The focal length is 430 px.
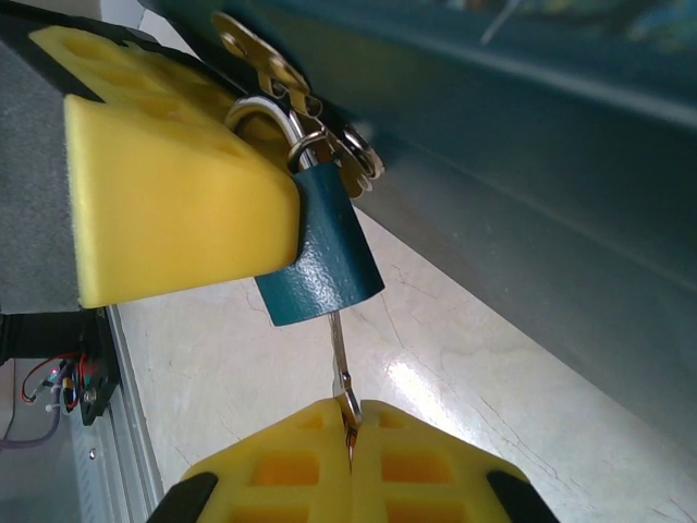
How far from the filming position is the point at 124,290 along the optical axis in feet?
0.232

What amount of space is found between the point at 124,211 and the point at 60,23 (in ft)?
0.202

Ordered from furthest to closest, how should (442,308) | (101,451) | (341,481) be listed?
(101,451), (442,308), (341,481)

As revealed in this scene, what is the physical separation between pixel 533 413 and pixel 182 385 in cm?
23.3

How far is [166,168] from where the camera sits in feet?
0.213

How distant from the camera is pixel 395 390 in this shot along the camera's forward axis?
0.548 feet

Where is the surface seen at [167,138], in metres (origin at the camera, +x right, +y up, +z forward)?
(-0.026, 0.019, 0.064)

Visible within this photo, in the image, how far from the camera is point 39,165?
0.069 metres

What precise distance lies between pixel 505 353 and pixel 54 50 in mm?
139

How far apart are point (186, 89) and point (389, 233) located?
10.9 centimetres

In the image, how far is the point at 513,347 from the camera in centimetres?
13.8

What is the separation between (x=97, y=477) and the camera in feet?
1.202

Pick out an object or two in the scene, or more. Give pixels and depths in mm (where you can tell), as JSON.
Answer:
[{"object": "key", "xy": [340, 349]}, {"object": "padlock", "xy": [325, 262], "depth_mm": 73}, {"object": "shackle", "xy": [268, 111], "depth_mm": 75}]

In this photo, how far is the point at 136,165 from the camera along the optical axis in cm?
6.4

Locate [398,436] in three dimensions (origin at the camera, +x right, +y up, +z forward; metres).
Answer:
(0.009, -0.030, 0.074)

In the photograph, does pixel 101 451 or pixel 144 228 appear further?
pixel 101 451

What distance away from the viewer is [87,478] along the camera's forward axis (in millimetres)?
381

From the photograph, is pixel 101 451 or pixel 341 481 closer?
pixel 341 481
